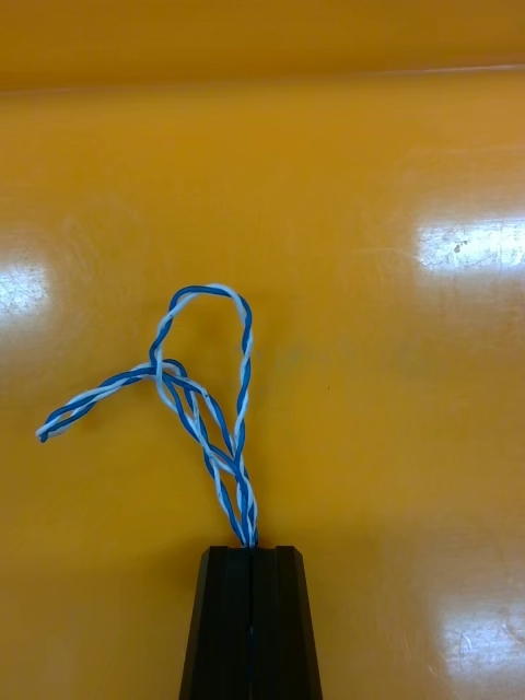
### How far off is point (189, 127) from point (173, 170), in centimeters? Leave out the unit.
1.0

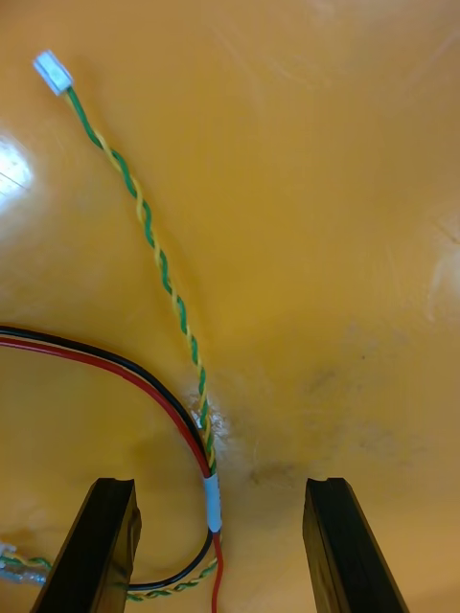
### How far off is the small white plug at (52, 72) from the white sleeve at (213, 499), in centimeters? Leave out the unit.
11.4

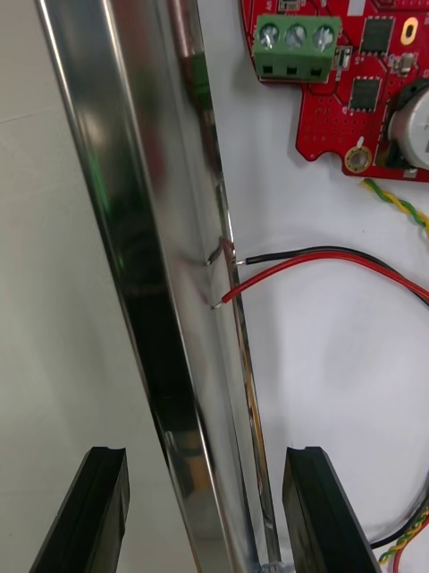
### How far off is the circuit board at (379, 106) from point (159, 464), in centimeters? Leave out the unit.
13.3

